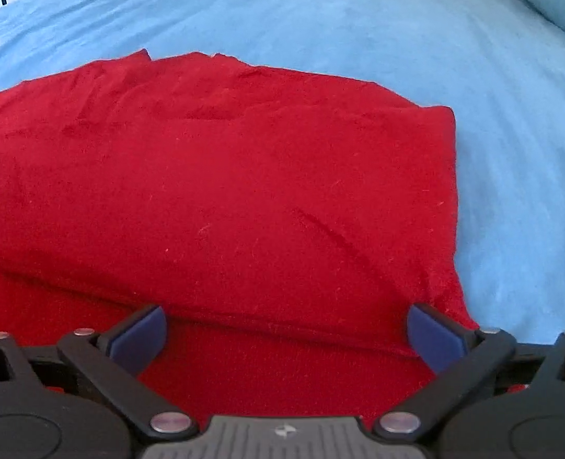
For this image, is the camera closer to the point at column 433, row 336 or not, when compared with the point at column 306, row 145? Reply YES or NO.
YES.
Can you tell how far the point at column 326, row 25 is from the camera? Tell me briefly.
Roughly 0.363 metres from the viewpoint.
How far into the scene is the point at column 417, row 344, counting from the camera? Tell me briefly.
Roughly 0.118 metres from the viewpoint.
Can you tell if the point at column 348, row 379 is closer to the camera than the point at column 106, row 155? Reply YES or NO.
YES.
